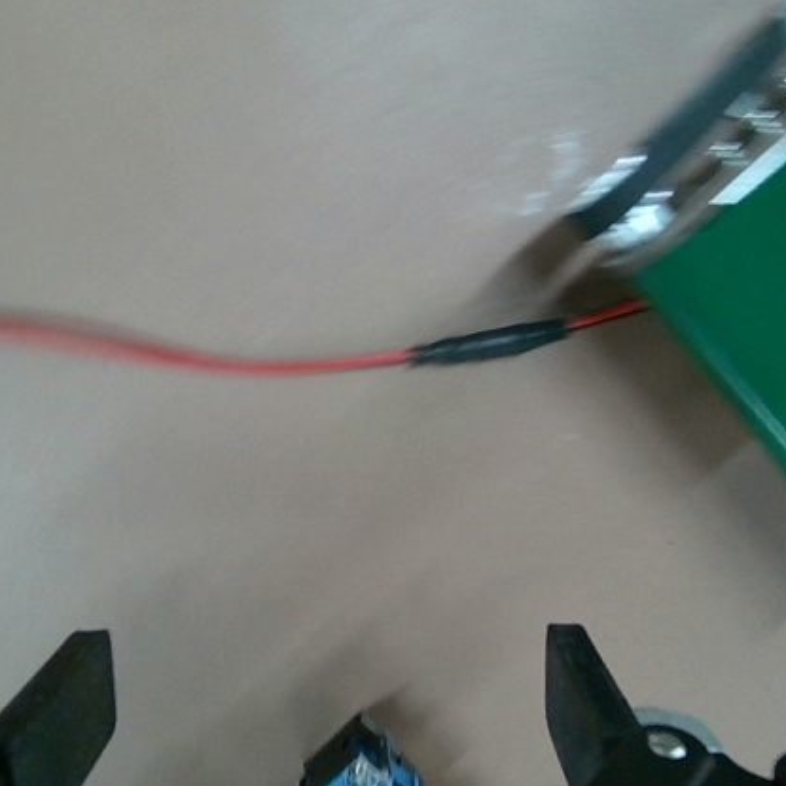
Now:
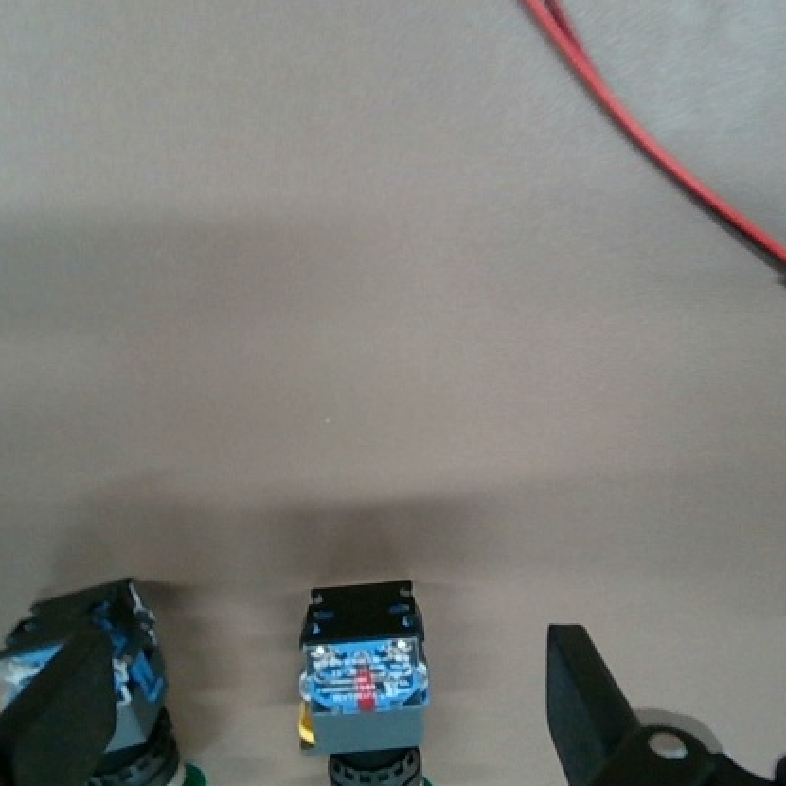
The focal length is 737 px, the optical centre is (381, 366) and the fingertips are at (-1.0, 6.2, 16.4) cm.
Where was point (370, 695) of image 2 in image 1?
out of view
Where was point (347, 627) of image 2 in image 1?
[320, 780]
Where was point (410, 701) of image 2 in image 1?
out of view
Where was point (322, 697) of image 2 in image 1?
out of view
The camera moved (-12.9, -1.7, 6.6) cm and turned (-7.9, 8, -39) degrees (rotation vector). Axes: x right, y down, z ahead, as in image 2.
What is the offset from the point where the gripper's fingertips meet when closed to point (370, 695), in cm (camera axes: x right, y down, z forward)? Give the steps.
In image 1: out of view, so can't triangulate
Estimated depth ≈ 21.0 cm
Right of the camera = (x - centre x) × depth / focal length = (370 - 381) × 21.0 / 737 = -0.3 cm
Down from the camera = (y - centre y) × depth / focal length = (695 - 366) × 21.0 / 737 = 9.4 cm
Offset = (right, down, depth) - fingertips = (-0.3, 9.4, 21.0) - (-1.0, 6.2, 16.4) = (0.7, 3.2, 4.6) cm
Would closing now pinch that exact spot? no
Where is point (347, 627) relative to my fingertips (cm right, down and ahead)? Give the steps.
In image 1: (320, 780)
Lens distortion: small
Corrected for the turn = (320, 780) rotated by (7.9, -8, 39) degrees = (15, 518)
Shift in x = 15 - 347 = -332 px
Pixels from centre = 15 - 381 = -366 px
Depth = (focal length × move right - pixels from centre × move ahead) / shift = (737 × (-12.9) - (-366) × 6.6) / (-332) = (-9507.3 - (-2415.6)) / (-332) = -7091.7 / (-332) = 21.4 cm
Right of the camera = (x - centre x) × depth / focal length = (347 - 381) × 21.4 / 737 = -1.0 cm
Down from the camera = (y - centre y) × depth / focal length = (627 - 366) × 21.4 / 737 = 7.6 cm
Offset = (right, down, depth) - fingertips = (-1.0, 7.6, 21.4) - (-1.0, 6.2, 16.4) = (0.0, 1.4, 5.0) cm
Would closing now pinch that exact spot? no
